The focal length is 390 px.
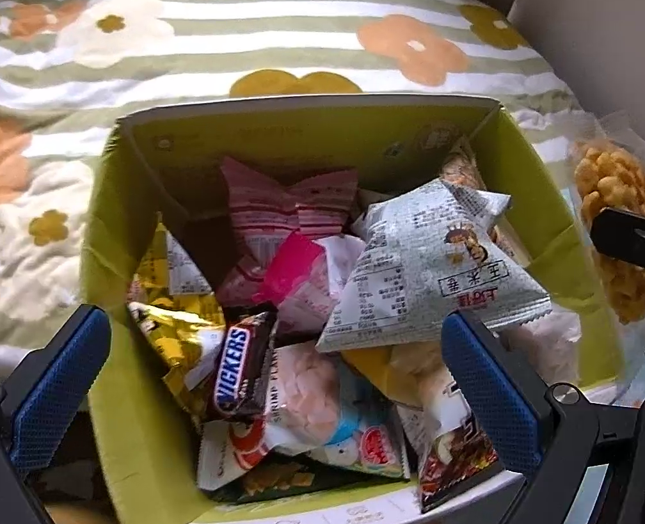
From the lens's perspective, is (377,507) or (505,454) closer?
(505,454)

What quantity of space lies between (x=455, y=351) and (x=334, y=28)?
0.90 metres

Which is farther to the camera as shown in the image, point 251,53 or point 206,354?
point 251,53

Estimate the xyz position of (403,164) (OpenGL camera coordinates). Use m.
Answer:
(0.070, 0.082, -0.322)

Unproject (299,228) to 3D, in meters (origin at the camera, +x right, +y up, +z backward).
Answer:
(-0.015, 0.022, -0.257)

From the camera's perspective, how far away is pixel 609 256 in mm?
137

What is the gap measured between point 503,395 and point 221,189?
10.13 inches

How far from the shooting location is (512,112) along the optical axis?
2.583 ft

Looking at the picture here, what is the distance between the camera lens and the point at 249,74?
0.69m

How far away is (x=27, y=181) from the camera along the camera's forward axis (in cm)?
48.6

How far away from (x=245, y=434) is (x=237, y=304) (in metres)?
0.08

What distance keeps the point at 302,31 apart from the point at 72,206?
62.5 centimetres

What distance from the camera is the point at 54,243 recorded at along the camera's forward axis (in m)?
0.45

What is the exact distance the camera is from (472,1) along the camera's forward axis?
3.457 ft

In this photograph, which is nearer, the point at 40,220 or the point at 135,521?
the point at 135,521

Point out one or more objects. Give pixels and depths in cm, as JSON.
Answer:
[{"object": "bed", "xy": [21, 93], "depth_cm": 54.9}, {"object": "gold wrapper", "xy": [175, 336], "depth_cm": 19.7}, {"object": "green cardboard box", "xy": [105, 254], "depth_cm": 19.2}, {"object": "grey-white pouch", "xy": [430, 273], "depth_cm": 18.5}]

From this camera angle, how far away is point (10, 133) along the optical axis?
1.680ft

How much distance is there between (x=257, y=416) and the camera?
19.8cm
